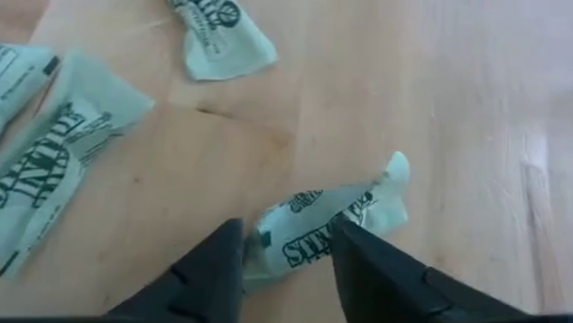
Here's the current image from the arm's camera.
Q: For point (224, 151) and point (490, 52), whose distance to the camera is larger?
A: point (490, 52)
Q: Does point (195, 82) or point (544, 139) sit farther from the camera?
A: point (544, 139)
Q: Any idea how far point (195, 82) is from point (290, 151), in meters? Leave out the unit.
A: 0.039
